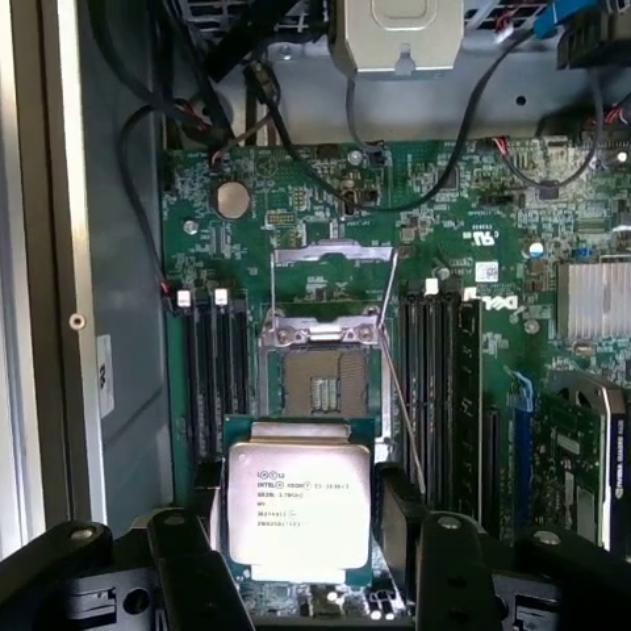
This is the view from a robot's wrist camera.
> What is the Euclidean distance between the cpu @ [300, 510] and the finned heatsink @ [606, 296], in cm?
Around 24.3 cm, point to point.
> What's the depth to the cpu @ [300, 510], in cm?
Estimated at 13.8 cm.
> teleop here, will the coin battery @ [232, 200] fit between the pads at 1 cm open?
no
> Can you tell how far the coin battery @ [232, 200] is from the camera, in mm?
About 291 mm from the camera.
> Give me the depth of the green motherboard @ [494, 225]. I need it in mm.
I'd say 295 mm.
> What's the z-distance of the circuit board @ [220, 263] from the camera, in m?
Close to 0.299 m.
